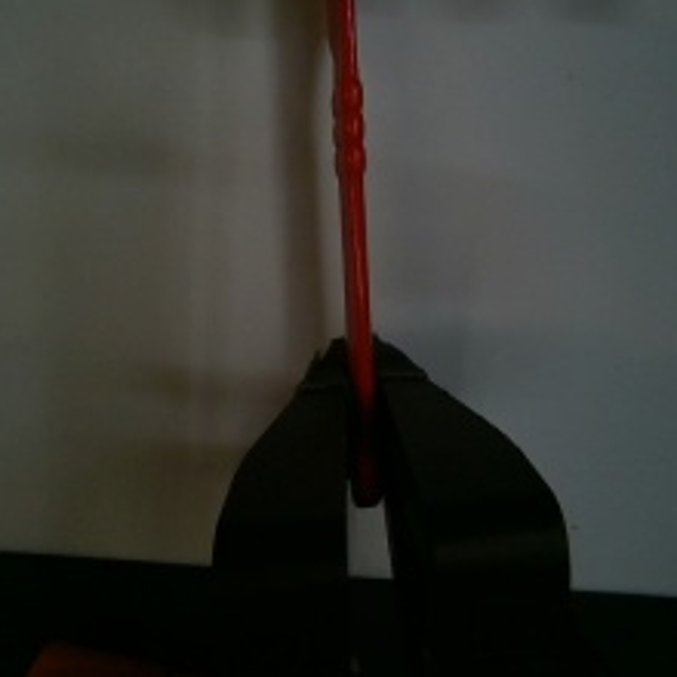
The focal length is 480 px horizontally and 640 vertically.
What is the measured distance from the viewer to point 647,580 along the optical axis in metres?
0.175

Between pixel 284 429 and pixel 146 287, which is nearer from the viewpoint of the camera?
pixel 284 429

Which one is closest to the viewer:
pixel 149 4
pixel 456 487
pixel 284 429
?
pixel 456 487

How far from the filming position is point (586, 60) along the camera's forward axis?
0.469ft

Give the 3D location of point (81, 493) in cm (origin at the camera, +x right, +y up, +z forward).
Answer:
(-8.4, -3.8, 15.7)

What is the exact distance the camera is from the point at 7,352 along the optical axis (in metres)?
0.147

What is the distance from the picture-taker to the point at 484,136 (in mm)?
145

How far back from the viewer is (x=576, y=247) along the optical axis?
15.3cm

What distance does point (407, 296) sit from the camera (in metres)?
0.152

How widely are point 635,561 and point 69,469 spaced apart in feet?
0.652

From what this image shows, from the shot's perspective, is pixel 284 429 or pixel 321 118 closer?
pixel 284 429

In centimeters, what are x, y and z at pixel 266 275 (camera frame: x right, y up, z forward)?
(-2.2, 1.5, 14.8)

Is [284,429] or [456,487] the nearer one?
[456,487]

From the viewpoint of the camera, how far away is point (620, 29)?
14.2cm

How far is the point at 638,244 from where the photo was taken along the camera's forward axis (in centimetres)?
15.4

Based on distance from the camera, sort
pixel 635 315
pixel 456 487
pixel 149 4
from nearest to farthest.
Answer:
pixel 456 487 < pixel 149 4 < pixel 635 315

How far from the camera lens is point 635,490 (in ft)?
0.555

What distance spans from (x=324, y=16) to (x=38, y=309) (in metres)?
0.107

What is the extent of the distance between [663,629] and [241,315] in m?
0.179

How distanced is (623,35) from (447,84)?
0.054 meters

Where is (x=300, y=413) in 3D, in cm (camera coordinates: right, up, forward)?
(-0.9, -1.3, 10.7)

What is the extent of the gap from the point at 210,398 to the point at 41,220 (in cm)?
6.3

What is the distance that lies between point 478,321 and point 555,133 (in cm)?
4.9
